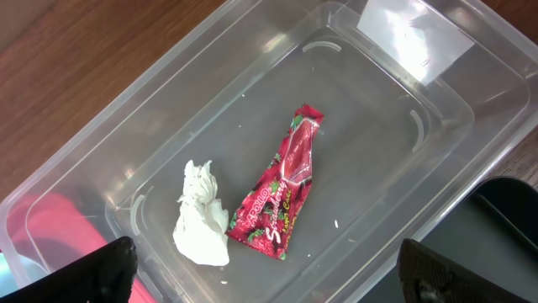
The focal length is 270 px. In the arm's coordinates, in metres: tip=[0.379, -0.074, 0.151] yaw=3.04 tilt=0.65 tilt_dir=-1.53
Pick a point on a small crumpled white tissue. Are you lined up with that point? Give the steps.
Small crumpled white tissue: pixel (200, 220)
Where the gripper would land if it went straight down: (284, 226)
Offset right in the image ≈ -0.070 m
Offset up in the image ≈ 0.004 m
Image right, in the arm's axes = (cos(yaw), sin(yaw)) = (cos(3.04), sin(3.04)) = (-0.995, 0.101)
Image up, in the arm's axes = (-sin(yaw), cos(yaw)) = (-0.101, -0.995)
Move = offset right * image right + offset up * image up = -0.070 * (-0.995, 0.101) + 0.004 * (-0.101, -0.995) = (0.069, -0.011) m
Target = tip + move = (0.379, -0.074) + (0.069, -0.011) = (0.448, -0.085) m
Distance to move = sqrt(0.069^2 + (-0.011)^2) = 0.070 m
Lined up (within 0.02 m)? 0.070 >= 0.02, so no
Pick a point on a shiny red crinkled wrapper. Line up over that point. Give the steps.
Shiny red crinkled wrapper: pixel (282, 198)
Where the gripper would land if it went straight down: (284, 226)
Offset right in the image ≈ -0.002 m
Offset up in the image ≈ 0.024 m
Image right, in the arm's axes = (cos(yaw), sin(yaw)) = (cos(3.04), sin(3.04)) = (-0.995, 0.101)
Image up, in the arm's axes = (-sin(yaw), cos(yaw)) = (-0.101, -0.995)
Move = offset right * image right + offset up * image up = -0.002 * (-0.995, 0.101) + 0.024 * (-0.101, -0.995) = (0.000, -0.024) m
Target = tip + move = (0.379, -0.074) + (0.000, -0.024) = (0.379, -0.098) m
Distance to move = sqrt(0.000^2 + (-0.024)^2) = 0.024 m
Already lined up (within 0.02 m)? 0.024 >= 0.02, so no
